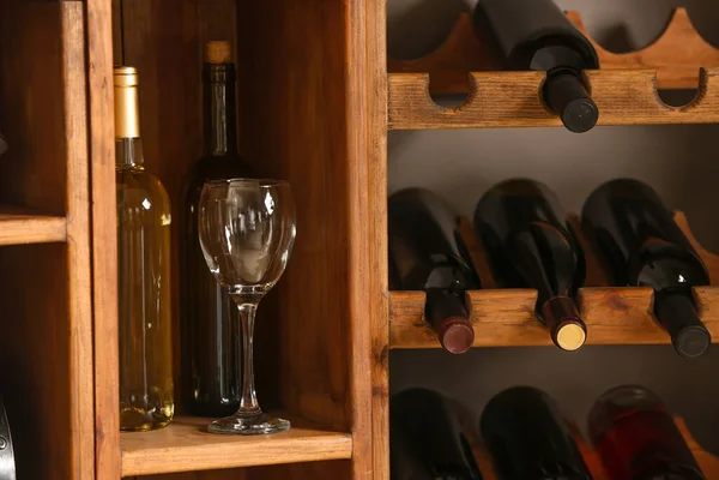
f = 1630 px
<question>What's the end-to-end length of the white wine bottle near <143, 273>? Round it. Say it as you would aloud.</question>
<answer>twenty-nine centimetres</answer>
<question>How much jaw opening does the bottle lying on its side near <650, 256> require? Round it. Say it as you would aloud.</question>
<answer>seven centimetres</answer>
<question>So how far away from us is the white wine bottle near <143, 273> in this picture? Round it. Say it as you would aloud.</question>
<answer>one hundred thirty centimetres</answer>
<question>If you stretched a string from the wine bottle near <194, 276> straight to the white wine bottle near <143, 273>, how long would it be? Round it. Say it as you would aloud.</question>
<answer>seven centimetres</answer>
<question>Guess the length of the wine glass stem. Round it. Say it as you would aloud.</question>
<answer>nine centimetres</answer>
